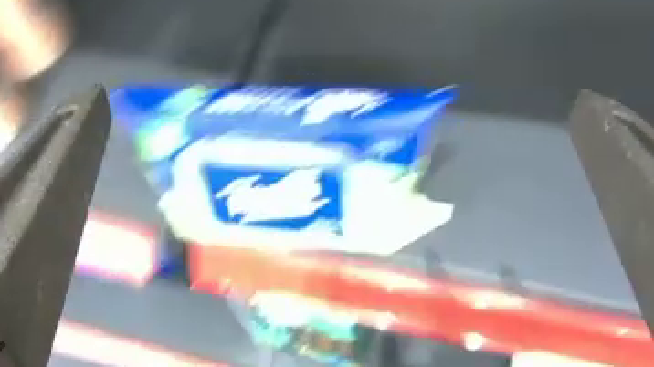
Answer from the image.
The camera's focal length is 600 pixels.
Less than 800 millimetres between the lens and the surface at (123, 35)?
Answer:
Yes.
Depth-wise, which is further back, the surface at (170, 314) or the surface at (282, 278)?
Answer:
surface at (170, 314)
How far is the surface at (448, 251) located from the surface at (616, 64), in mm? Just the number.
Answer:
213
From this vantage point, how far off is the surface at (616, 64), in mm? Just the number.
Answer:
474
